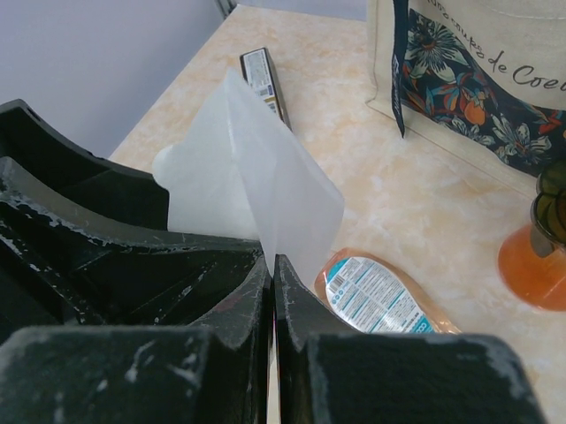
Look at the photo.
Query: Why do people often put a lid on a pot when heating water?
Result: A lid traps heat and steam, so the water boils sooner.
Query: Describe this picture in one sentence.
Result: A black gripper holds a thin white sheet above a pale wooden surface, with a floral-printed fabric item, a rounded orange object and a few other items around it.
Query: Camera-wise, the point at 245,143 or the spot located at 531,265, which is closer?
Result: It looks like the point at 245,143 is nearer.
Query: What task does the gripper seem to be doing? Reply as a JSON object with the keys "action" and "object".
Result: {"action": "holding", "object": "thin white sheet, like tissue or cloth"}
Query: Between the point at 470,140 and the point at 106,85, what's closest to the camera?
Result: Looks like the point at 470,140.
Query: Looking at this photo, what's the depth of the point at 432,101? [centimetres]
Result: It's about 41.6 cm away.
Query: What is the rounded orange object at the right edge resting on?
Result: The pale wooden surface
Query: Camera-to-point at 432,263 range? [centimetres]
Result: Somewhere near 38.9 cm.
